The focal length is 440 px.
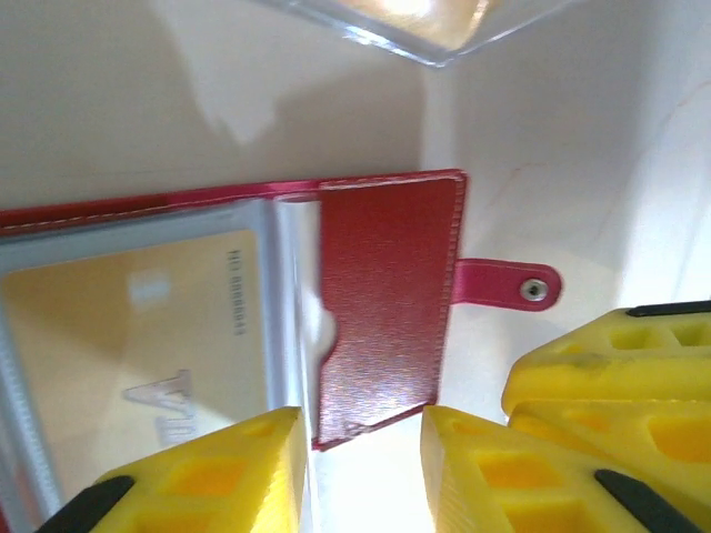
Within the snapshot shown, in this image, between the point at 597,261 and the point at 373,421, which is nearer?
the point at 373,421

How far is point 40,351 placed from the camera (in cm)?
9.3

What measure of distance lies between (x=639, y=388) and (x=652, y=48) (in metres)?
0.21

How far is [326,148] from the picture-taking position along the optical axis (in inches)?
5.11

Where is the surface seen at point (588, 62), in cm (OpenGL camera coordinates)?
(10.4, 9.1, -19.4)

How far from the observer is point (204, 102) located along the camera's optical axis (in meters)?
0.11

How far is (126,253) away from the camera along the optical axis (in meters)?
0.10

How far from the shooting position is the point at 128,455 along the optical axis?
0.366ft

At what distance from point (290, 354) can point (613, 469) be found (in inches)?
3.68

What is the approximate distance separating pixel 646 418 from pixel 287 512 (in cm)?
6.6

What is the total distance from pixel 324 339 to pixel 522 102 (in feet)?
0.41

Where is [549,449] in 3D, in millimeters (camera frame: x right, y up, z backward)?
(31, -30, -70)

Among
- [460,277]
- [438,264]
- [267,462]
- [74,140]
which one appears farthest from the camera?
[460,277]

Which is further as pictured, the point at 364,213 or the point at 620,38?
the point at 620,38

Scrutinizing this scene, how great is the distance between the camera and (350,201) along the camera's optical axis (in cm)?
13.4

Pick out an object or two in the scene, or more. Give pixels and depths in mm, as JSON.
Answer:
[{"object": "tan credit card", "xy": [144, 345], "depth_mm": 105}]

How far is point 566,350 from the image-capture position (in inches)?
4.04

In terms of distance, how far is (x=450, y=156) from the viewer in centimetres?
16.2
